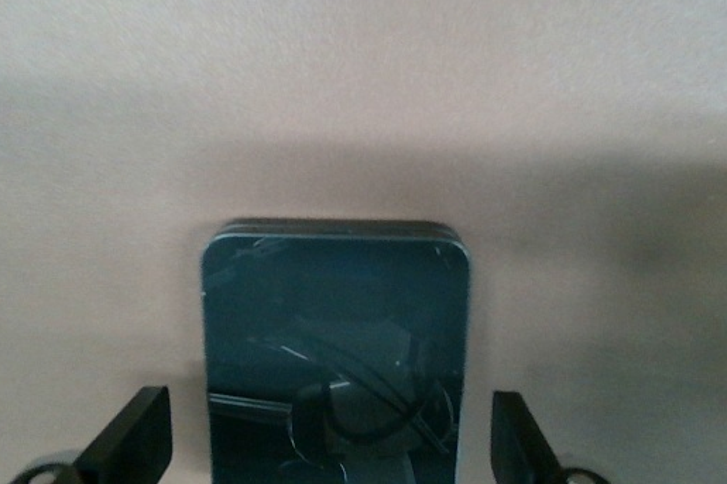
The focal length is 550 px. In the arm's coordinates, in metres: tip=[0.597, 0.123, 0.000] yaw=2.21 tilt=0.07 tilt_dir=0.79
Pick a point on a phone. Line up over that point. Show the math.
Phone: pixel (333, 360)
Spot straight below the gripper: (336, 404)
Gap right in the image ≈ 0.000 m
Gap up in the image ≈ 0.019 m
Image right, in the arm's axes = (cos(yaw), sin(yaw)) = (cos(2.21), sin(2.21)) = (-0.597, 0.803)
Image up, in the arm's axes = (-sin(yaw), cos(yaw)) = (-0.803, -0.597)
Move = gap right × image right + gap up × image up = 0.000 × (-0.597, 0.803) + 0.019 × (-0.803, -0.597) = (-0.015, -0.011) m
New position = tip + move = (0.597, 0.123) + (-0.015, -0.011) = (0.582, 0.112) m
Length of the move = √((-0.015)² + (-0.011)²) = 0.019 m
Lined up before the move (within 0.02 m)? 0.019 < 0.02, so yes
